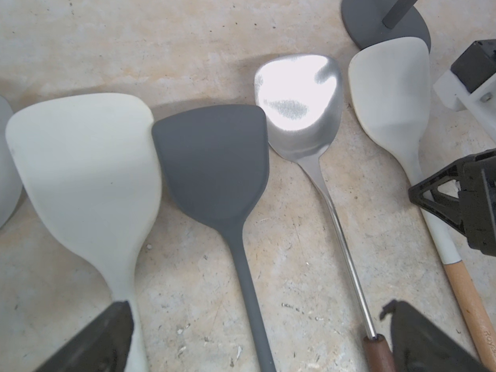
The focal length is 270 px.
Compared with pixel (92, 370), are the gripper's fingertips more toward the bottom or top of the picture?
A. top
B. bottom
A
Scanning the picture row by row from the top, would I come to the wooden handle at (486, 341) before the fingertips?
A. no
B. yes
A
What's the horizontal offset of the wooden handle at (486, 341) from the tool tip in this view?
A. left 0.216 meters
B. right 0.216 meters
B
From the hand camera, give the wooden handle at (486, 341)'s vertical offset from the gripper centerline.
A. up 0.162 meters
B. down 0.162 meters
B
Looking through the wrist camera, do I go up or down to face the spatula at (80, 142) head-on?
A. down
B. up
B
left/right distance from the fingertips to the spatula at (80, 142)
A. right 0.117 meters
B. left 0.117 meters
B
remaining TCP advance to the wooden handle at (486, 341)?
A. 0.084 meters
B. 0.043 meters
A
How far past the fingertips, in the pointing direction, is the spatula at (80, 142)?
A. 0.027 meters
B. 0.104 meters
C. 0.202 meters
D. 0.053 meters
B
